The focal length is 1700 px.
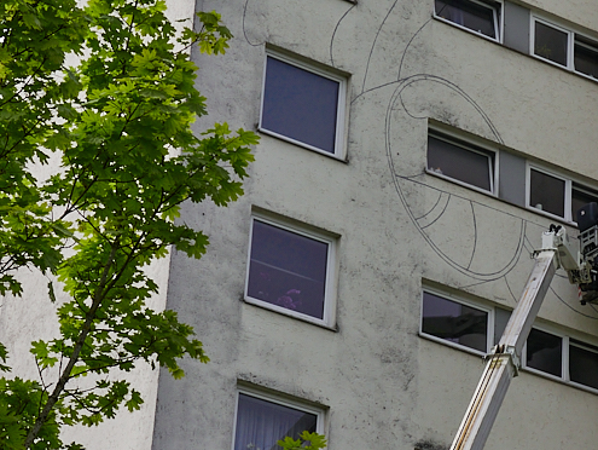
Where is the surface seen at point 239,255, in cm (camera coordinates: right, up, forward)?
(-78, -41, 2260)

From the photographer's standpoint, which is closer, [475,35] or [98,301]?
[98,301]

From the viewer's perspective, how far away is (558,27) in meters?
28.0

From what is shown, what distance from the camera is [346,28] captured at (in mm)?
25253

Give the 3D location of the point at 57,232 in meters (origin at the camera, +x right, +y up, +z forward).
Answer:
(-1.70, -0.06, 12.16)

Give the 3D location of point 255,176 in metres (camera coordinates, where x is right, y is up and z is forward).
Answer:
(-0.59, 0.67, 23.45)

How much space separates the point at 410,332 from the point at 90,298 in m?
11.0

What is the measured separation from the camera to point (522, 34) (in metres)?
27.5

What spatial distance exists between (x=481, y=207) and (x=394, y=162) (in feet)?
5.41

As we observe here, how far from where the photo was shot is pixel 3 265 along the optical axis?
12349 mm

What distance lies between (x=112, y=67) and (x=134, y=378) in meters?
9.12

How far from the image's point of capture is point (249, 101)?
23.7 metres

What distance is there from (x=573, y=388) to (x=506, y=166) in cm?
360

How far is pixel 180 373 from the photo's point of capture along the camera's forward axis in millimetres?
13280

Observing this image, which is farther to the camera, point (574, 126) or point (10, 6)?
point (574, 126)

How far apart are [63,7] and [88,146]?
1024 mm

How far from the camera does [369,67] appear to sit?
25181 mm

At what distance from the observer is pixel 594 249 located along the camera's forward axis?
2546 centimetres

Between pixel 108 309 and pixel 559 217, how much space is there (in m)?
14.9

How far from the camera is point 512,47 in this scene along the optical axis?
2714 cm
